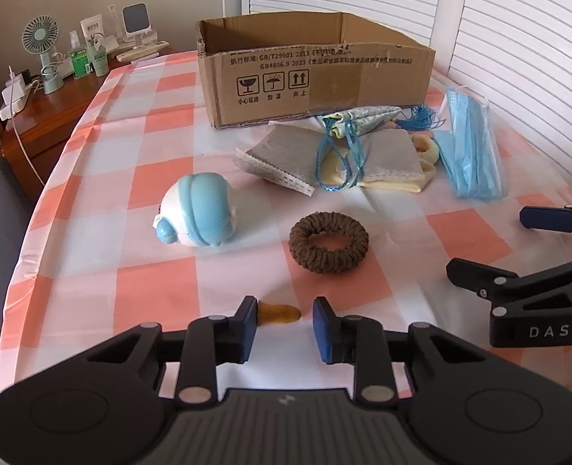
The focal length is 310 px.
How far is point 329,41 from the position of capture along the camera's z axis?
1.546 ft

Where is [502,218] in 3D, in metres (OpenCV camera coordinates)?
(0.183, -0.011, 0.216)

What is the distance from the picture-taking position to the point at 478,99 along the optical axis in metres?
0.444

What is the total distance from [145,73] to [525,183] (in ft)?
1.768

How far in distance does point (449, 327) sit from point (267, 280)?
0.113 m

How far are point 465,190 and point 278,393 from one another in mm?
232

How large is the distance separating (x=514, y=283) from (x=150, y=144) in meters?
0.313

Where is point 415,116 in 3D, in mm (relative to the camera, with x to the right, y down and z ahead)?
(150, -135, 321)

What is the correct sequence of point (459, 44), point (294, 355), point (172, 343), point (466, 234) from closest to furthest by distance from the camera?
point (172, 343) < point (294, 355) < point (466, 234) < point (459, 44)

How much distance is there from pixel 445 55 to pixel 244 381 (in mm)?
594

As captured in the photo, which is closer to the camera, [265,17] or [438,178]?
[438,178]

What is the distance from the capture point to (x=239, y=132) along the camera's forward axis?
28.8 centimetres

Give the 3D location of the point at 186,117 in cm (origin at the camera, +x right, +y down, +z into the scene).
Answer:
(-10.8, -12.5, 31.0)

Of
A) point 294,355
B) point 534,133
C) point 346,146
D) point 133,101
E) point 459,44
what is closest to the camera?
point 294,355

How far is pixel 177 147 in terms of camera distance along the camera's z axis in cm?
27.3

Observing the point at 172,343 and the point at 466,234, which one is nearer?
the point at 172,343

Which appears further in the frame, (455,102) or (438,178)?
(438,178)

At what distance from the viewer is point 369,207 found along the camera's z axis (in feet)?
0.723

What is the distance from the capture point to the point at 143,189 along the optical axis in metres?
0.236

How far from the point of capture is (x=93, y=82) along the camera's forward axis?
0.558m

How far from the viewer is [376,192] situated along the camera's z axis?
234 mm

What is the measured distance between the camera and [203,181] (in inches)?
6.87

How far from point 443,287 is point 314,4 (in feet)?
2.642
